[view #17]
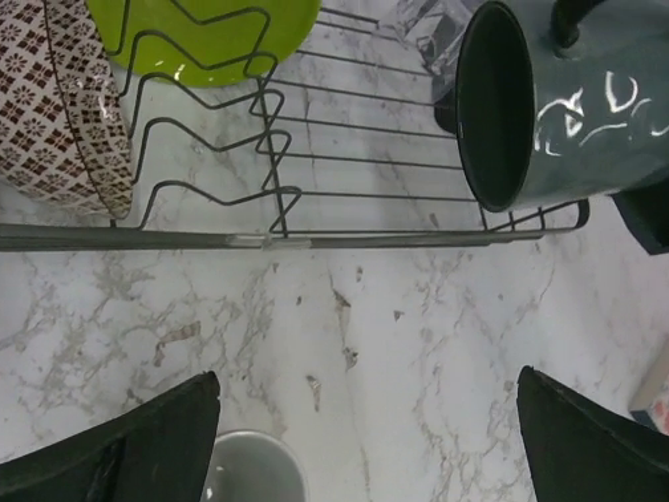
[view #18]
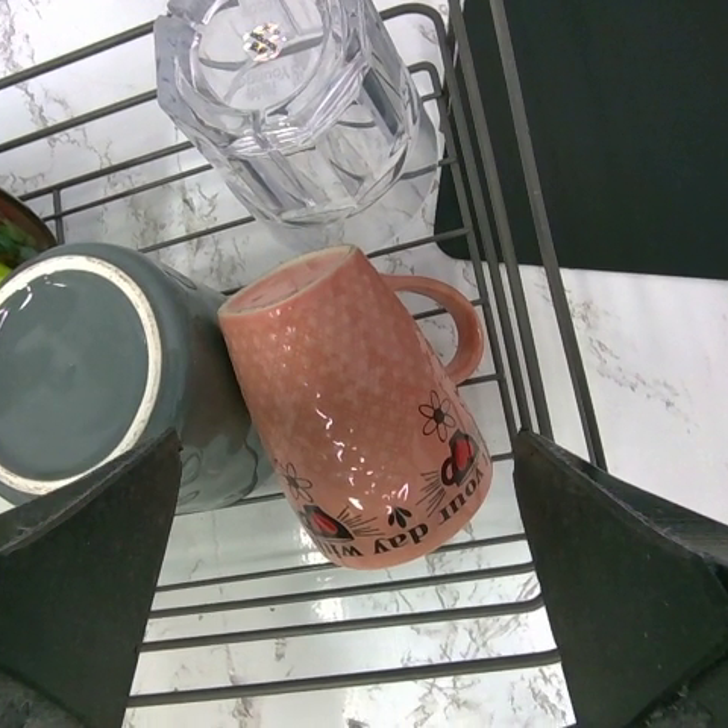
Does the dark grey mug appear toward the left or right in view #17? right
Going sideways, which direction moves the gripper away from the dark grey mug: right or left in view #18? right
